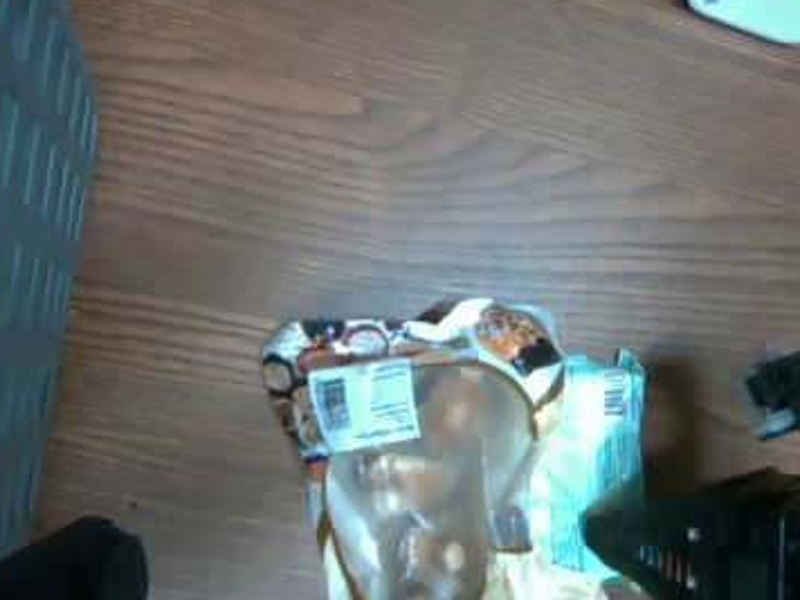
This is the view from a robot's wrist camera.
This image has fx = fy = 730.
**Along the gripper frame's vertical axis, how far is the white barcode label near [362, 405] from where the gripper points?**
11.9 centimetres down

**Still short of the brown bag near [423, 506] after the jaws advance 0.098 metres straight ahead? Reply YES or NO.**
YES

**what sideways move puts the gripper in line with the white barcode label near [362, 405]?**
5.6 centimetres to the left

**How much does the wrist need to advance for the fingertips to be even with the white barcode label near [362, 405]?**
21.4 centimetres

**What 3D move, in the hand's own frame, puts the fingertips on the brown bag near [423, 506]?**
3.0 centimetres to the left, 18.4 centimetres down and 21.8 centimetres forward

